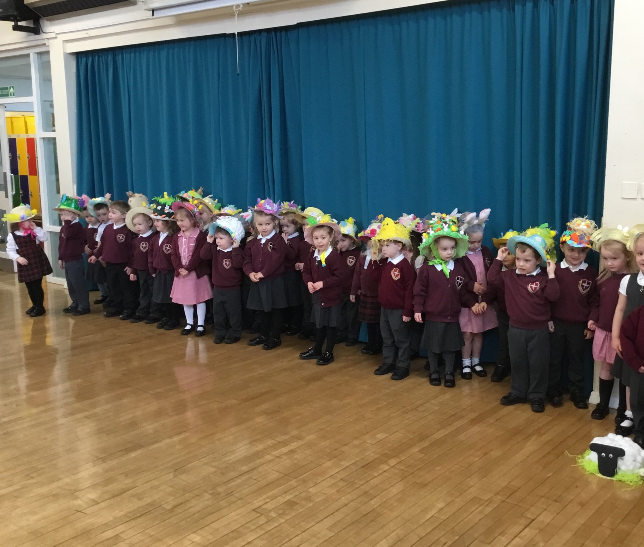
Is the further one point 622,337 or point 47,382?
point 47,382

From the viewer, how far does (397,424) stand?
13.4 feet

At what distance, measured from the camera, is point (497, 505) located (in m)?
3.14

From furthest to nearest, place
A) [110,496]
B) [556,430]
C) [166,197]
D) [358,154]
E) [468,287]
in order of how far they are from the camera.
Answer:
[166,197], [358,154], [468,287], [556,430], [110,496]

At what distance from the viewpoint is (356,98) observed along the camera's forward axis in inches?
221

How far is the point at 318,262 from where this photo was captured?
5355 mm

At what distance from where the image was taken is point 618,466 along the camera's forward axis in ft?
11.2

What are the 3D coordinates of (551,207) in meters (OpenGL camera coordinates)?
(1.59, 0.46, -4.71)

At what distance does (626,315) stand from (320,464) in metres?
1.93

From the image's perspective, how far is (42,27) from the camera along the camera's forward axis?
800cm

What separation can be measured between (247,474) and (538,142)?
9.79ft

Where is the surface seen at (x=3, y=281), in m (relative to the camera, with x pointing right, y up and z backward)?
(-4.05, -0.10, -8.68)

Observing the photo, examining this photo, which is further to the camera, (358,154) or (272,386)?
(358,154)

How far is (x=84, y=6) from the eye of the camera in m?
7.38

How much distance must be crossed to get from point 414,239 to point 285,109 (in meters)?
1.79

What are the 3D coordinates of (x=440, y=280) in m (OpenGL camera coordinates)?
(0.82, -0.05, -4.71)

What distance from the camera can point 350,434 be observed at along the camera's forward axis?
3.95 metres

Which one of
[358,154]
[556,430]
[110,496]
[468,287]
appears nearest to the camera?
[110,496]

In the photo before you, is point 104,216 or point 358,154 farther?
point 104,216

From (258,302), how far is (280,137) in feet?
5.08

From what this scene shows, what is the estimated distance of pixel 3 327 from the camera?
6459 millimetres

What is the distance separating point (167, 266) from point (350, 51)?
8.21 feet

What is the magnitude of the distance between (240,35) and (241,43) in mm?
75
